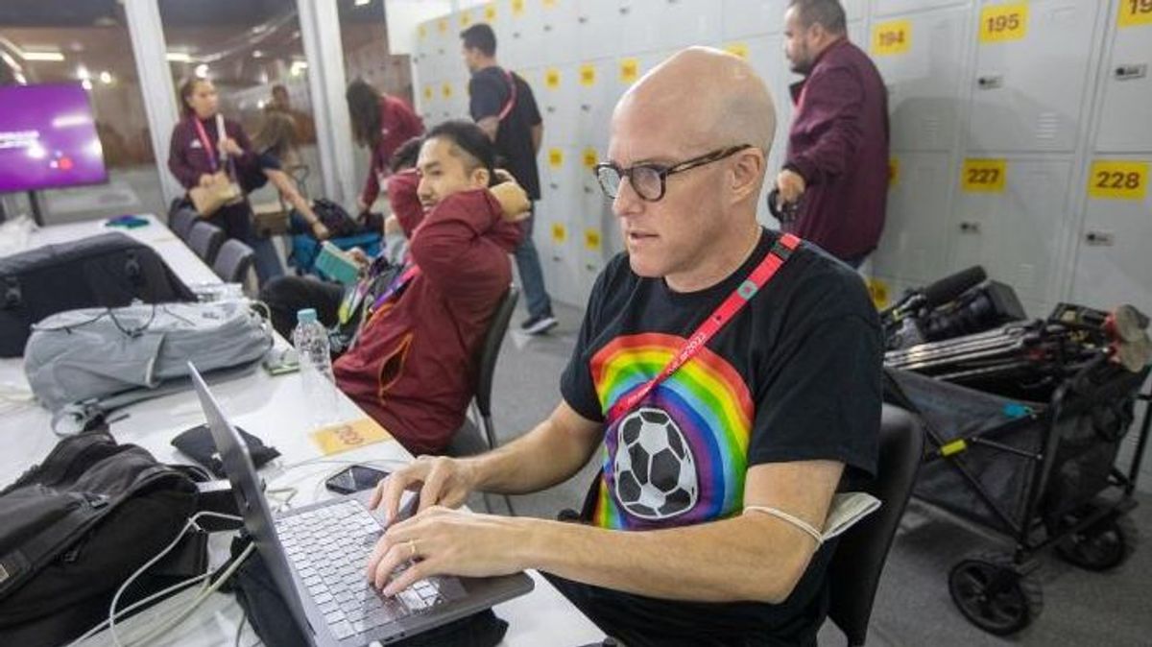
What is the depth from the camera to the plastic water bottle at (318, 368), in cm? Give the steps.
Edges: (304, 309), (327, 425)
True span parallel to the image plane ≈ 29.5 cm
Span in pixels = √((327 - 304)² + (425 - 309)²) = 118 px
Focal length ≈ 720 px
Distance = focal length · true span / span in pixels = 720 · 29.5 / 118 = 180.0 cm
